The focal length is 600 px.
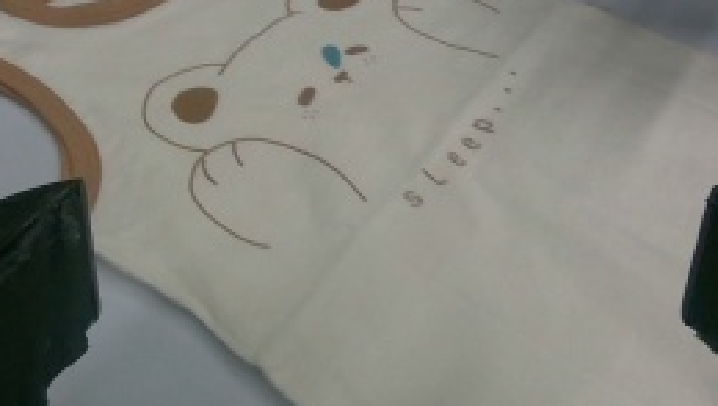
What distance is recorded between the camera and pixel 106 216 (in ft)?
0.748

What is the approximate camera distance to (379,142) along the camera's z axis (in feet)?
0.860

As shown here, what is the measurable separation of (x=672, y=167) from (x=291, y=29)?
19.3 centimetres

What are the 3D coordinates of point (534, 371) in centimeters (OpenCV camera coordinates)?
(5.7, 5.5, 20.0)

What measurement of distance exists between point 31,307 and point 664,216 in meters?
0.238

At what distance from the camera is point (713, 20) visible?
339mm

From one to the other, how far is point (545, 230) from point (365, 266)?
0.073 m

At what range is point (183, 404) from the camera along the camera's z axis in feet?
0.613

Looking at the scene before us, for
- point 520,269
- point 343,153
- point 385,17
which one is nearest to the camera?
point 520,269

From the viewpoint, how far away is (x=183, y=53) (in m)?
0.294

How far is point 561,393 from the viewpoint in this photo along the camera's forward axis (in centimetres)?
19.6

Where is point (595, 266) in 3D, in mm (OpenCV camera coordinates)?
(88, 24, 228)

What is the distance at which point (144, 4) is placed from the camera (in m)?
0.316

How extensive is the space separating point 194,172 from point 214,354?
0.267ft

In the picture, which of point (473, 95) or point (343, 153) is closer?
point (343, 153)

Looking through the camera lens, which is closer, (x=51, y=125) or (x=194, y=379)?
(x=194, y=379)

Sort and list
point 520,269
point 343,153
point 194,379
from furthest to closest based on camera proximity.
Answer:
point 343,153, point 520,269, point 194,379

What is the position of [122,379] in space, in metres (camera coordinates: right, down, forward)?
(-0.076, 0.057, 0.190)

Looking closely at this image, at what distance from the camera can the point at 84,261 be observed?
82mm

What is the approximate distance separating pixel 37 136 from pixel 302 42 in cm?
13.3

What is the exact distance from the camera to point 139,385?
0.621 feet

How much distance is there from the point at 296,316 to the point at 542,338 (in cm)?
8.4
